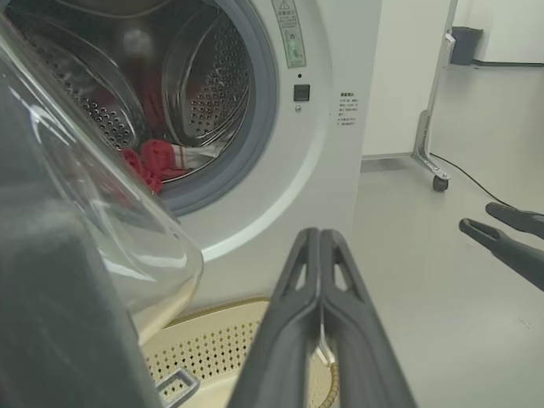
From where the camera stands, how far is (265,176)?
51.4cm

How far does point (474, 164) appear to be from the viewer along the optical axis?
52.79 inches

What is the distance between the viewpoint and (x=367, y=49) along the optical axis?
43.7cm

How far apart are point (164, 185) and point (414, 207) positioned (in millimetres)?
773

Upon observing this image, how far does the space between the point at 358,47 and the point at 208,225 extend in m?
0.294

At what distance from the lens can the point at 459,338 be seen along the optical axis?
70.2 centimetres

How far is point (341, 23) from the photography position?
1.355ft

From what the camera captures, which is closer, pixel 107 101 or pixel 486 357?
pixel 107 101

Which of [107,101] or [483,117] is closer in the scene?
[107,101]

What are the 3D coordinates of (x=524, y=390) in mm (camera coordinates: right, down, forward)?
(409, 305, 611)

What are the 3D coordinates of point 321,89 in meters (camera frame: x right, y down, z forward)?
(0.060, -0.139, 0.463)

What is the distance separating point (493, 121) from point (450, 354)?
1448mm

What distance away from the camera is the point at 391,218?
1036 mm

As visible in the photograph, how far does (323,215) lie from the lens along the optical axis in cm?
55.4

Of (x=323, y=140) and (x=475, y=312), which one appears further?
(x=475, y=312)

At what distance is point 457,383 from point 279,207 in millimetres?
419

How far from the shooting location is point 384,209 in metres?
1.071

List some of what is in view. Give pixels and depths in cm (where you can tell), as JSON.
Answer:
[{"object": "smooth grey floor", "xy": [480, 353], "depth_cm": 67.4}, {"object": "loose cable", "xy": [473, 179]}]
